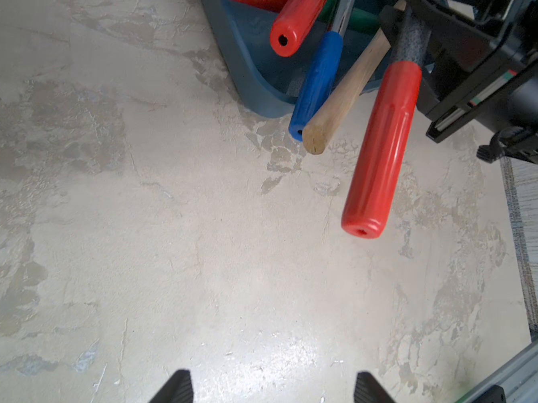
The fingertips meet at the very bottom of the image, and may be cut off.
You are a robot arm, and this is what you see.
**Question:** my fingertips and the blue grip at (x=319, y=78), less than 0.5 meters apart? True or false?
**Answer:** true

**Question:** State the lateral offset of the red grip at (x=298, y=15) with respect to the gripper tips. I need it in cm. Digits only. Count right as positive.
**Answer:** 1.7

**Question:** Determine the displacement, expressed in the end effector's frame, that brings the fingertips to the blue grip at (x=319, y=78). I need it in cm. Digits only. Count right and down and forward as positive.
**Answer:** [4.1, -9.6, 23.3]

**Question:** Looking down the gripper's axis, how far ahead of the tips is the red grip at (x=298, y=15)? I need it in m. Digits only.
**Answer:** 0.194

